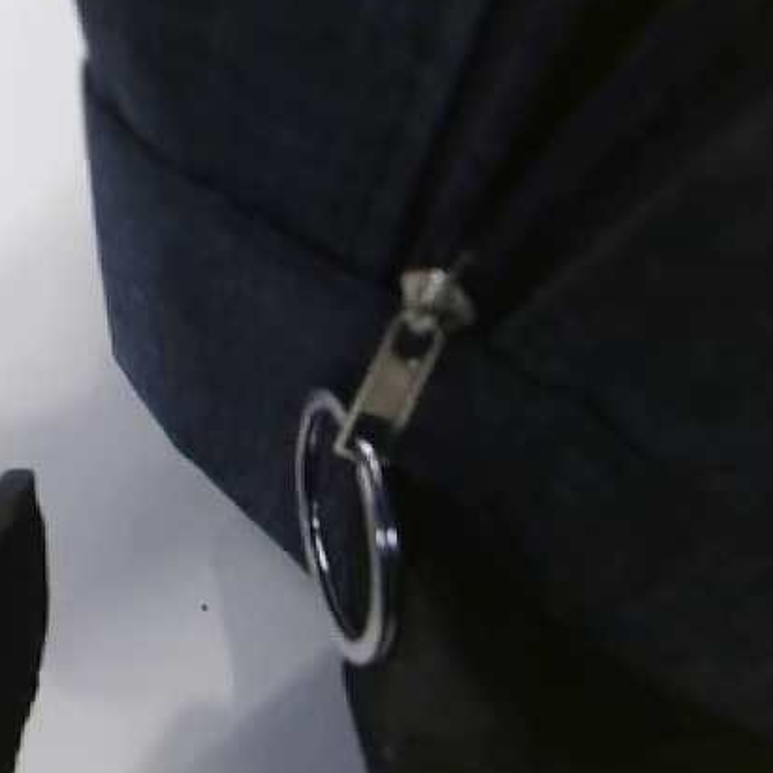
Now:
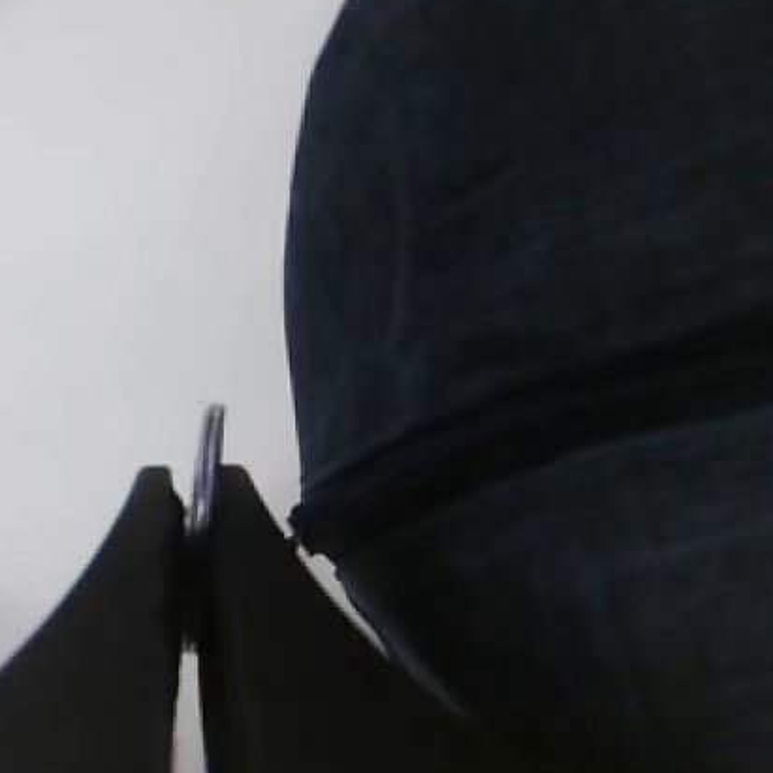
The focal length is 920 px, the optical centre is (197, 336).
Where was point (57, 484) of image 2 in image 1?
out of view
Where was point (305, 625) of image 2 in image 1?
on the gripper
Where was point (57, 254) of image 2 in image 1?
out of view
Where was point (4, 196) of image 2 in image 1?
out of view
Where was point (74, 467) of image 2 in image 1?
out of view
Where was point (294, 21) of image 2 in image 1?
out of view
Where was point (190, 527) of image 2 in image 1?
on the gripper
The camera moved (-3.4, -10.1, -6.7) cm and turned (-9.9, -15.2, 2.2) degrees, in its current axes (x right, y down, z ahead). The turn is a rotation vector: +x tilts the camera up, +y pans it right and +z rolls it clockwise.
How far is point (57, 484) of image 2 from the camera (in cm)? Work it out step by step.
Match in image 1: out of view, so can't triangulate
Depth by eye ~ 32.5 cm
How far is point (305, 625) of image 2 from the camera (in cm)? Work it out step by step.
Match in image 1: it moves with the camera, so can't triangulate
Depth by eye ~ 8.1 cm
